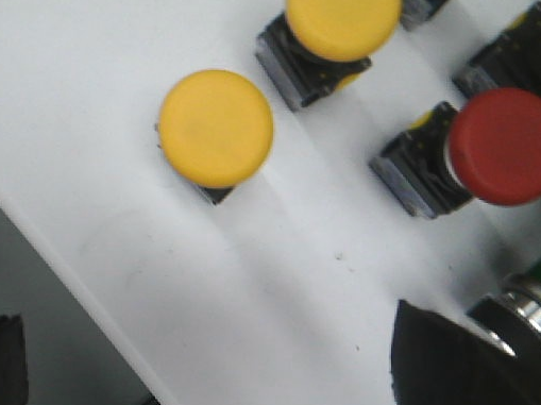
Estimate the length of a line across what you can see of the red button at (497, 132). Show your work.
Real size ≈ 3.7 cm
Opposite edges: (497, 89), (497, 203)
Apparent size = 203 − 89 = 114 px
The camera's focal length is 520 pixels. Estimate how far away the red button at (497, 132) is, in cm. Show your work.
Distance from the camera = focal length × real size ÷ apparent size = 520 × 3.7 ÷ 114 = 16.9 cm
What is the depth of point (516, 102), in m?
0.171
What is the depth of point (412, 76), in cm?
24.7
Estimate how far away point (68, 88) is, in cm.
24.1
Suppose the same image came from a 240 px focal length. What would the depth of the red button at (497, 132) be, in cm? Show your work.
Distance from the camera = focal length × real size ÷ apparent size = 240 × 3.7 ÷ 114 = 7.8 cm
